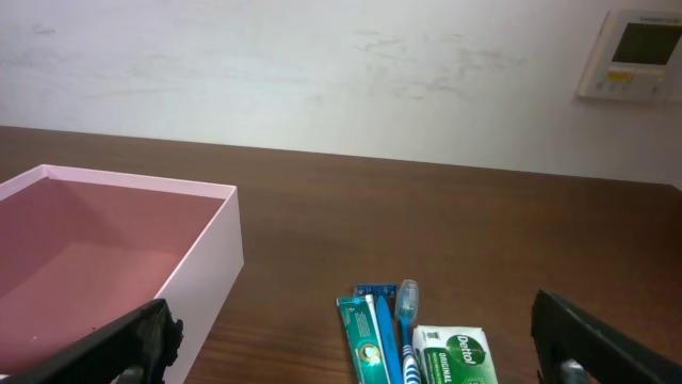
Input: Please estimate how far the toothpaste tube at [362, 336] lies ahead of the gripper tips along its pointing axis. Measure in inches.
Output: It's 5.1 inches.
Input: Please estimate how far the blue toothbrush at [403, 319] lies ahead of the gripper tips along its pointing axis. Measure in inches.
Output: It's 5.9 inches.
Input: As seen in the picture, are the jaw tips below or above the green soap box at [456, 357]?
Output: The jaw tips appear above the green soap box at [456, 357] in the picture.
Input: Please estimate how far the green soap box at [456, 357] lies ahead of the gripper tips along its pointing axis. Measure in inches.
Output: It's 4.0 inches.
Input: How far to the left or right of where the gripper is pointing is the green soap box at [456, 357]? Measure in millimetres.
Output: Approximately 83 millimetres to the right.
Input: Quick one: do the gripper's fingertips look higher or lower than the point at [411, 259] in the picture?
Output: In the picture, the gripper's fingertips appear lower than the point at [411, 259].
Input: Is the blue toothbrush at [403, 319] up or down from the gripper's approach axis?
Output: Move the gripper down.
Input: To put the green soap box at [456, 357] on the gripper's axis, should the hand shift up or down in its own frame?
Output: To aim directly at the green soap box at [456, 357], the end effector must shift, in its own frame, down.
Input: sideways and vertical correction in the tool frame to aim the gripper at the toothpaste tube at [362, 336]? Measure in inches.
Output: Shift 0.7 inches to the right and 5.8 inches down.
